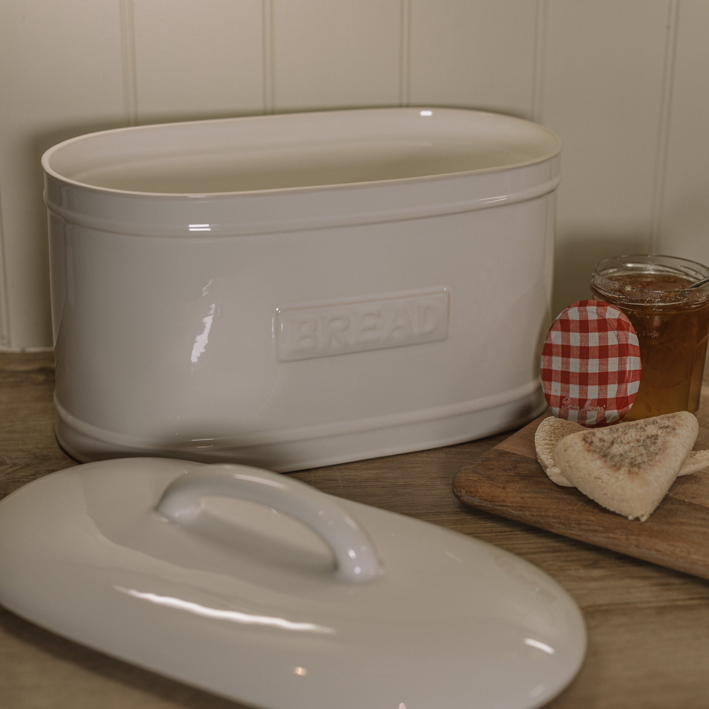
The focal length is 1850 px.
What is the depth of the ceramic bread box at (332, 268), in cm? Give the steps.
Edge pixels: (51, 281), (553, 281)
Physical span ~ 32.0 cm
Span in the image = 553 - 51 = 502 px
Distance = focal length * physical span / span in the image = 1850 * 32.0 / 502 = 117.9 cm
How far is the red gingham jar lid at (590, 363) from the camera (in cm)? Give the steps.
Edge pixels: (590, 299), (590, 427)
Physical span ~ 8.4 cm
Span in the image = 427 - 299 = 128 px
Distance = focal length * physical span / span in the image = 1850 * 8.4 / 128 = 121.4 cm
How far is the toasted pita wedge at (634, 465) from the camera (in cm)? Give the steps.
Edge pixels: (553, 451), (691, 451)
Physical span ~ 8.5 cm
Span in the image = 691 - 553 = 138 px
Distance = focal length * physical span / span in the image = 1850 * 8.5 / 138 = 113.9 cm
